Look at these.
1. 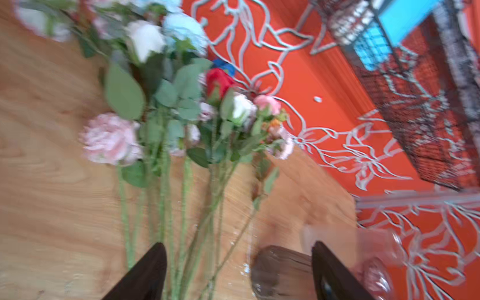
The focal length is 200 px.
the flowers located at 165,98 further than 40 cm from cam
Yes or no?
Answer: no
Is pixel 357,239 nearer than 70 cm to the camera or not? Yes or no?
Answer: yes
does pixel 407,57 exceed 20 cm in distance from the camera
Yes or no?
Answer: yes
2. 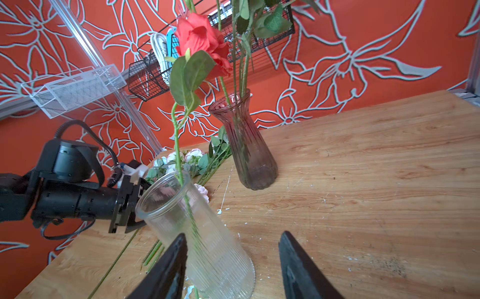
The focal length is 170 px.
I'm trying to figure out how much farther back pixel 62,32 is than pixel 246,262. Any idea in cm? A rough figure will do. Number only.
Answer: 42
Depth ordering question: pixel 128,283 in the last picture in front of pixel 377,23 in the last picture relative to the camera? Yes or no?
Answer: yes
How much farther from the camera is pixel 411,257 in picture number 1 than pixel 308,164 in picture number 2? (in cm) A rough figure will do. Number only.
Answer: 29
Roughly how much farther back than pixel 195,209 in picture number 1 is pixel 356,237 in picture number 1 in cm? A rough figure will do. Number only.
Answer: 10
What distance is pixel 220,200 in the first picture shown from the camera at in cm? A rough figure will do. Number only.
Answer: 40
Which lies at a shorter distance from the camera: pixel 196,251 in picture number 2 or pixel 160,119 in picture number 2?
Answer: pixel 196,251 in picture number 2
